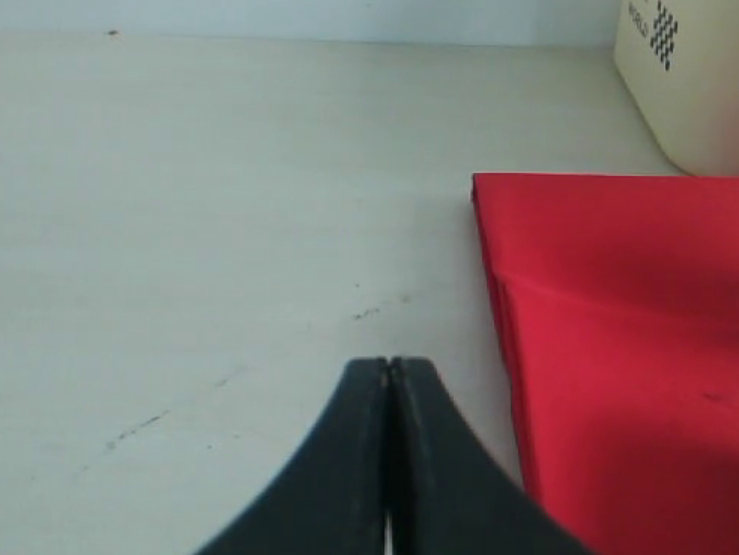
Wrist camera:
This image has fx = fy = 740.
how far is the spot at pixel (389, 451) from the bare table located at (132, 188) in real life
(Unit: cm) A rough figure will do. 41
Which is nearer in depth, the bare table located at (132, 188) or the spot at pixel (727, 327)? spot at pixel (727, 327)
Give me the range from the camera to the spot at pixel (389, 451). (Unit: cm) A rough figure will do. 10
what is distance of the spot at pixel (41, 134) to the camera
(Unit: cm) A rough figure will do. 52
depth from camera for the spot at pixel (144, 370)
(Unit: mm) 356
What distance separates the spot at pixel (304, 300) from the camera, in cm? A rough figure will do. 39
